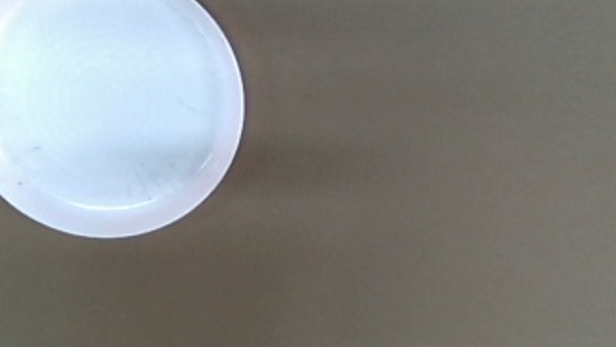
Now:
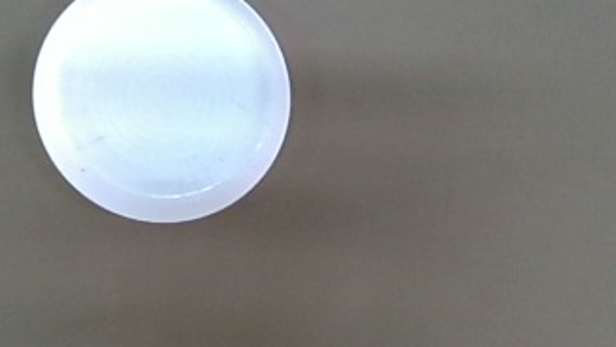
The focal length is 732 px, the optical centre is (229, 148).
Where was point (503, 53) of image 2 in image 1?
[478, 41]
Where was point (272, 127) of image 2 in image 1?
[225, 131]
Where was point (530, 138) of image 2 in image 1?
[507, 131]
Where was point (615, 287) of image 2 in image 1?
[597, 283]
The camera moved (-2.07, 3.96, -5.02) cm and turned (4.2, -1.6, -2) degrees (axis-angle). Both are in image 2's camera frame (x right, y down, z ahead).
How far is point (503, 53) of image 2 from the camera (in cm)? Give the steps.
Match in image 1: (478, 41)
Lens distortion: small
Corrected for the turn = (478, 41) rotated by (-4.2, 1.6, 2) degrees = (502, 104)
Parallax in y = 104 - 53 = 51 px
Pixels from centre = 104 - 148 = -44 px
Depth = (focal length * move down - pixels from centre * move ahead) / parallax = (732 * 3.96 - (-44) * (-5.02)) / 51 = (2898.72 - 220.88) / 51 = 2677.84 / 51 = 52.5 cm
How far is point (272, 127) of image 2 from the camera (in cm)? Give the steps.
Match in image 1: (225, 131)
Lens distortion: small
Corrected for the turn = (225, 131) rotated by (-4.2, 1.6, 2) degrees = (245, 185)
Parallax in y = 185 - 127 = 58 px
Pixels from centre = 185 - 148 = 37 px
Depth = (focal length * move down - pixels from centre * move ahead) / parallax = (732 * 3.96 - 37 * (-5.02)) / 58 = (2898.72 - (-185.74)) / 58 = 3084.46 / 58 = 53.2 cm
